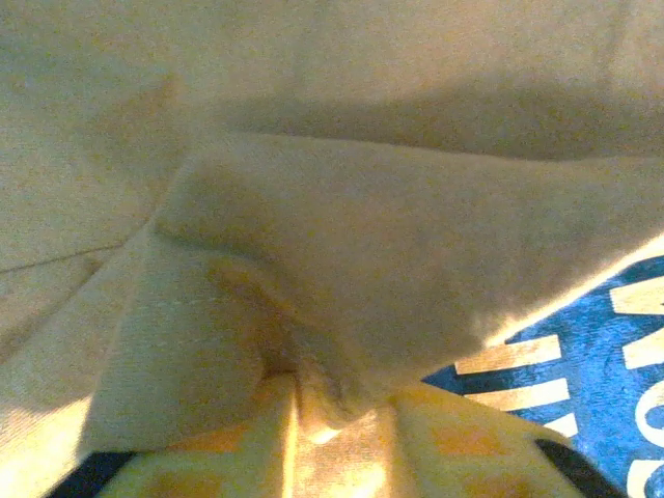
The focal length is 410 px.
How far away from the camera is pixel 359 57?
81 millimetres

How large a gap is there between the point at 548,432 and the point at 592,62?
6.7cm

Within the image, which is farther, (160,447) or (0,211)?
(0,211)

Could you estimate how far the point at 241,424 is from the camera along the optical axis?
0.069 metres

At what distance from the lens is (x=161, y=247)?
0.273ft

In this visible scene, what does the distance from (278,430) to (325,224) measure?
4.0 centimetres

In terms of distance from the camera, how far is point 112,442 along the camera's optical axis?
2.47 inches

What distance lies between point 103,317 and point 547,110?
4.16 inches

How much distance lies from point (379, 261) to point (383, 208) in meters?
0.011

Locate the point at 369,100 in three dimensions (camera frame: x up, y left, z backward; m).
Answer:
(0.030, -0.008, -0.082)

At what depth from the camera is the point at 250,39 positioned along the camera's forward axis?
0.083 meters

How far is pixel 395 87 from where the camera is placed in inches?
3.19

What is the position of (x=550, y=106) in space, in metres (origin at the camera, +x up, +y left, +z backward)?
(0.028, -0.042, -0.078)

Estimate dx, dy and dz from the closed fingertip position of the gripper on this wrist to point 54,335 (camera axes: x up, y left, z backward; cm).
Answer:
(1.4, 6.7, -0.2)

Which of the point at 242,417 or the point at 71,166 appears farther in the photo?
the point at 71,166

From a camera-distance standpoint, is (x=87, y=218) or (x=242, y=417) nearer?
(x=242, y=417)

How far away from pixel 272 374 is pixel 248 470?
0.031 meters

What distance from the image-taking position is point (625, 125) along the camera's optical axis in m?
0.077

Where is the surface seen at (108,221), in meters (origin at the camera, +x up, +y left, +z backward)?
(0.006, 0.052, -0.093)

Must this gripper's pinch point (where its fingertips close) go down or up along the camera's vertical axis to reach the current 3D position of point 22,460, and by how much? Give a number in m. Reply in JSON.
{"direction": "down", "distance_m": 0.018}

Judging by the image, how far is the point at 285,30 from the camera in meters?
0.082

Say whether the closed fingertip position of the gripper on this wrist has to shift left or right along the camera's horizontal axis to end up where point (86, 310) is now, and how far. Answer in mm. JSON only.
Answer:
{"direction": "left", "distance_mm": 59}

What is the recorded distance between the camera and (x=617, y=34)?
7.3 cm

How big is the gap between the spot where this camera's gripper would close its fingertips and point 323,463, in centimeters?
2.1

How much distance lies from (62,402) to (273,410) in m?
0.060
